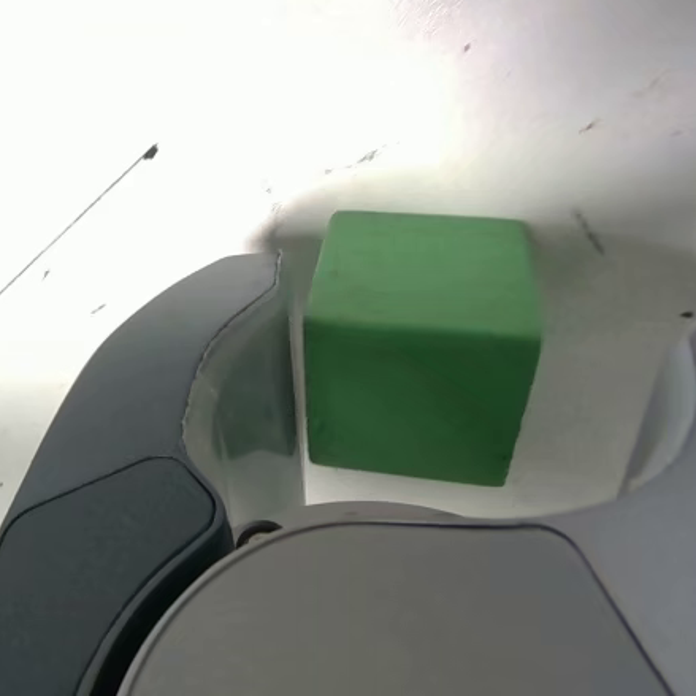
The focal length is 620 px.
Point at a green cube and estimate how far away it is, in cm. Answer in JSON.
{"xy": [422, 316], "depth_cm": 10.5}
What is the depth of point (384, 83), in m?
0.12
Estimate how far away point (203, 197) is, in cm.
14.3
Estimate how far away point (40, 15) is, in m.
0.12
